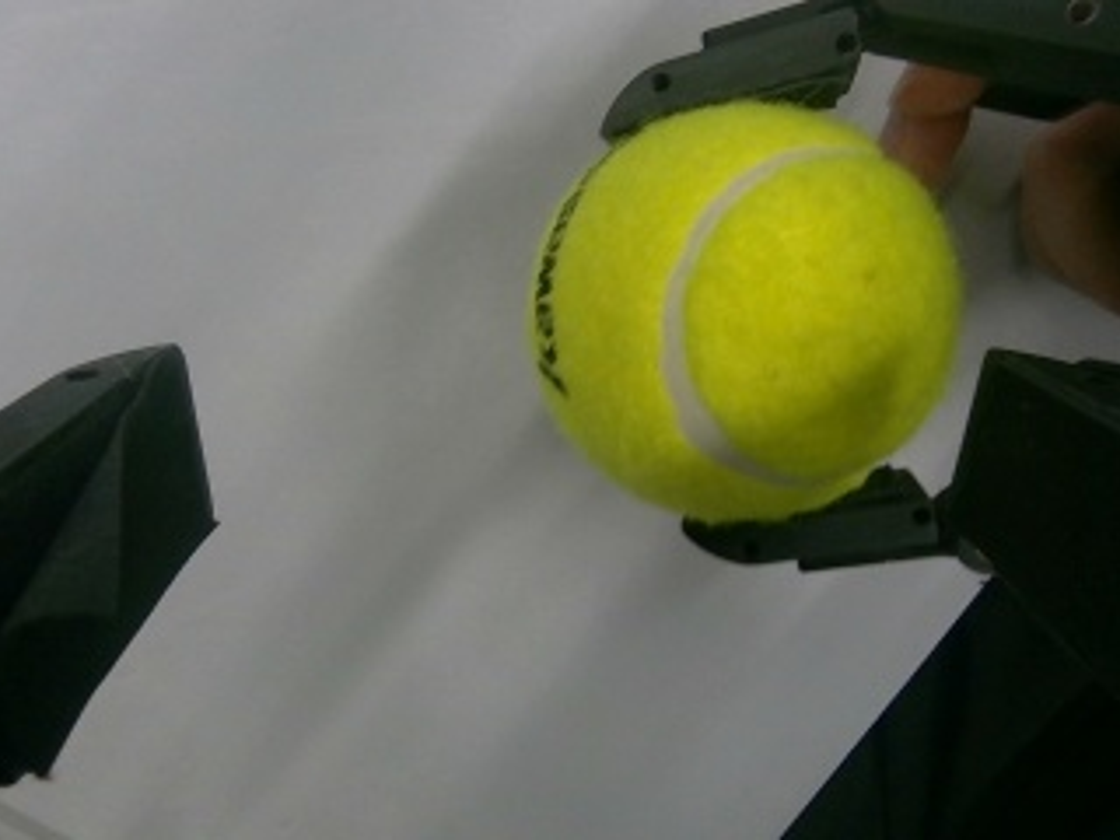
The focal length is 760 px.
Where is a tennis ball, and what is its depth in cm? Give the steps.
Position in the image: (750, 295)
Endpoints: (593, 460), (890, 163)
Apparent span = √((890 − 593)² + (460 − 163)²) = 420 px
Actual span ≈ 5.4 cm
Distance = focal length × actual span / apparent span = 760 × 5.4 / 420 = 9.8 cm
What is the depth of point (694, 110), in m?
0.11
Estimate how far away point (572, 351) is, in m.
0.10
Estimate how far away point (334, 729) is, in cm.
19.3
